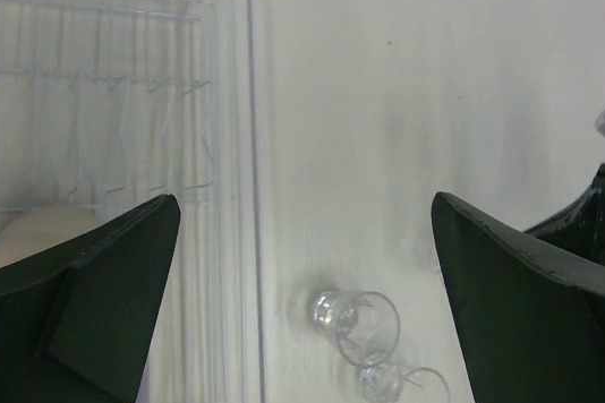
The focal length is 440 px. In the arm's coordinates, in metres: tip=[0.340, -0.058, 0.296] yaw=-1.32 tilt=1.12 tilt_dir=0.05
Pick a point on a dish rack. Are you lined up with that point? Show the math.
Dish rack: pixel (94, 54)
Where the gripper would land, going straight down: (190, 228)
Gap right in the picture ≈ -0.093 m
Gap up in the picture ≈ 0.151 m
Picture right, in the arm's axes = (cos(yaw), sin(yaw)) = (cos(-1.32), sin(-1.32)) = (0.248, -0.969)
Picture up, in the arm's axes = (-sin(yaw), cos(yaw)) = (0.969, 0.248)
Move = gap right × picture right + gap up × picture up = -0.093 × (0.248, -0.969) + 0.151 × (0.969, 0.248) = (0.123, 0.128) m
Goal = tip + move = (0.340, -0.058) + (0.123, 0.128) = (0.463, 0.070) m
Length of the move = √(0.123² + 0.128²) = 0.178 m
Lined up (within 0.02 m)? 0.178 ≥ 0.02, so no
